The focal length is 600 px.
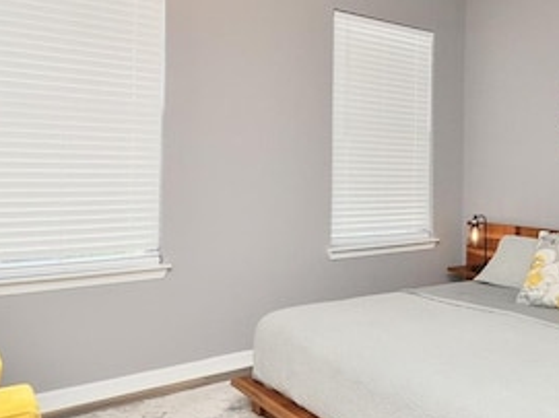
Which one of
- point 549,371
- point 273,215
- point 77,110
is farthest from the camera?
point 273,215

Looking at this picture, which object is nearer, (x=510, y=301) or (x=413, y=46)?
(x=510, y=301)

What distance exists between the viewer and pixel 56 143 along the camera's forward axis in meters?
3.44

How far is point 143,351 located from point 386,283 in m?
1.83

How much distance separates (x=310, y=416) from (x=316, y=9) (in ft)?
8.72

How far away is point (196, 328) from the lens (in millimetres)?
3906

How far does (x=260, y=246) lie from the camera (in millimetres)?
4064

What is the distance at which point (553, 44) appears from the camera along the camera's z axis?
160 inches

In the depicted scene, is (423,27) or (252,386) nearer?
(252,386)

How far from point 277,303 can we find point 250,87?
1.45 meters

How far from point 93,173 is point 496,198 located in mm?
2964

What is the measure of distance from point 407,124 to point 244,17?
1.58 meters

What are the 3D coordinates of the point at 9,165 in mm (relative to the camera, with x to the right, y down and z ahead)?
(-1336, -244, 3339)

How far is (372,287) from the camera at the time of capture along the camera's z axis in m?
4.56

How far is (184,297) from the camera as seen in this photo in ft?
12.6

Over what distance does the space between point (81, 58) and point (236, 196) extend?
3.97 ft

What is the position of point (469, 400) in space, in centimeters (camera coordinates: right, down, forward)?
(65, 64, 201)

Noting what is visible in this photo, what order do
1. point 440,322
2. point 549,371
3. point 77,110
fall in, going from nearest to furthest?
point 549,371
point 440,322
point 77,110

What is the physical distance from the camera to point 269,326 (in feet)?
10.3

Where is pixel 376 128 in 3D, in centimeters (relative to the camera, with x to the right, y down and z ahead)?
(75, -62, 447)

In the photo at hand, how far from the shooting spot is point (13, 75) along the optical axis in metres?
3.29

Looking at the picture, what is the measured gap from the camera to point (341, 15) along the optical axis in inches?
166
